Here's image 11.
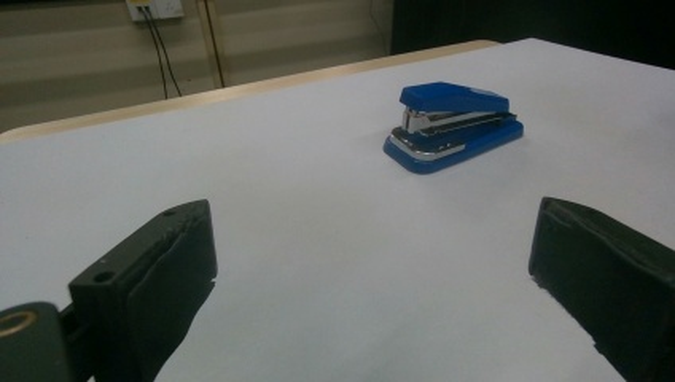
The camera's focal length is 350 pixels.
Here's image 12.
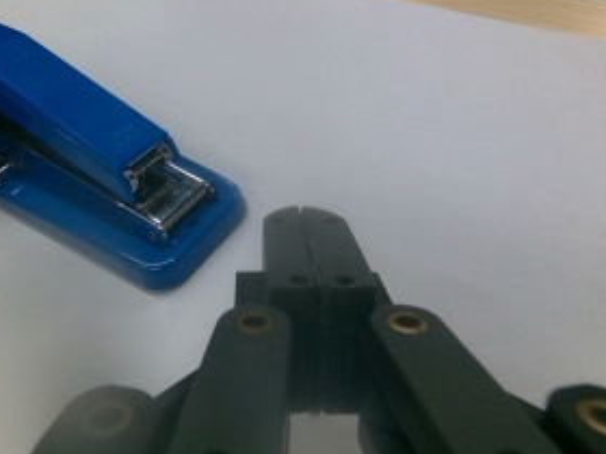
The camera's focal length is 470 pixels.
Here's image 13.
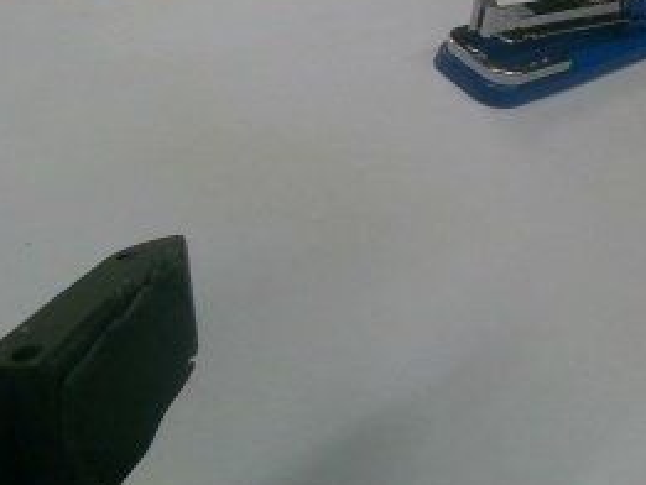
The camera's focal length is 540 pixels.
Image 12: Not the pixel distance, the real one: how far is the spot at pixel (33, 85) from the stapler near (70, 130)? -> approximately 2.4 centimeters
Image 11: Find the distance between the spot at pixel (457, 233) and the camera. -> approximately 22.5 centimeters
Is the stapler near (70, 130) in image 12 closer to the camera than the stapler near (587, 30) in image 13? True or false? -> true
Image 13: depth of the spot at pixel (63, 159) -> approximately 22.6 centimeters
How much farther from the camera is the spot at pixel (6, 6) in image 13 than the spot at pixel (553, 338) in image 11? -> 14.8 centimeters
